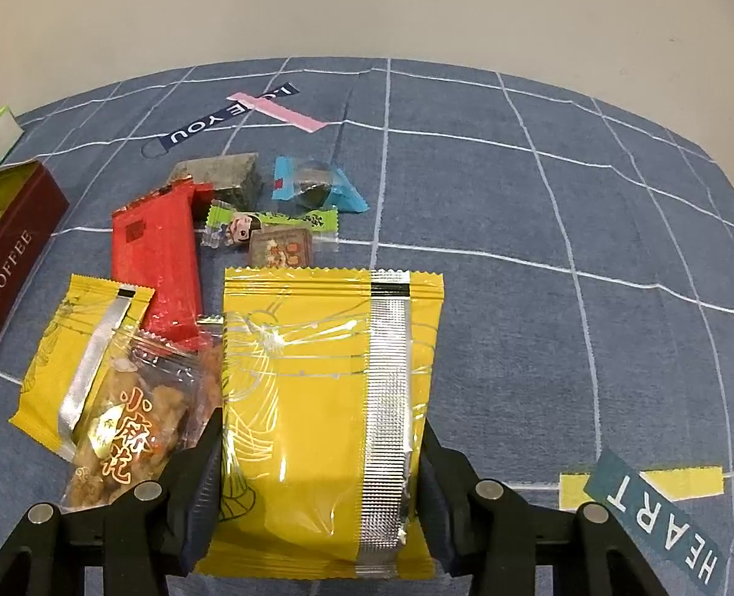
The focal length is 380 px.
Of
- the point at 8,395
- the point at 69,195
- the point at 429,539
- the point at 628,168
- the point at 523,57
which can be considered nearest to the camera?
the point at 429,539

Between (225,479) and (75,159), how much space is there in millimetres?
383

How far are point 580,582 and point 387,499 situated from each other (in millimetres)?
56

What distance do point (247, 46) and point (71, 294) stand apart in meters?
0.372

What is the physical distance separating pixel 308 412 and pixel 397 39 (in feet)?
1.394

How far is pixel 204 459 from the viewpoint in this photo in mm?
83

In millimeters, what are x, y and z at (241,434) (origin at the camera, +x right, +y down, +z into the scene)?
(-35, 38, 98)

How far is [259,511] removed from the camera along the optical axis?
0.088m

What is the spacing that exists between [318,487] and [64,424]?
0.141m

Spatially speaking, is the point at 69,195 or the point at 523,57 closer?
the point at 69,195

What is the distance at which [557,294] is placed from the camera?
20.4 cm

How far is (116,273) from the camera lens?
0.182 m

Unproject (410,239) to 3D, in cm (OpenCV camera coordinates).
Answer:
(2.6, -3.5, 22.2)

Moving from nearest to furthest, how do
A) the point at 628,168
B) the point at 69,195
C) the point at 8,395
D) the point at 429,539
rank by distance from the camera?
the point at 429,539 → the point at 8,395 → the point at 69,195 → the point at 628,168

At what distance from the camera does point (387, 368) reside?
0.108 m

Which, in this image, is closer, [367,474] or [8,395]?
[367,474]

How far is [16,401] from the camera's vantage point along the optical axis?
0.151 meters

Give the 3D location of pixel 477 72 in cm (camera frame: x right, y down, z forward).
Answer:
(13.4, -25.8, 37.2)

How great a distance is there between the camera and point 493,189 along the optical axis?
0.251 m

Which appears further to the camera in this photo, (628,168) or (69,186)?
(628,168)

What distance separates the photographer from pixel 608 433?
0.516 ft

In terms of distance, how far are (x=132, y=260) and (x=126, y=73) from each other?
1.393 feet

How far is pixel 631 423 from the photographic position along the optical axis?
0.523 ft
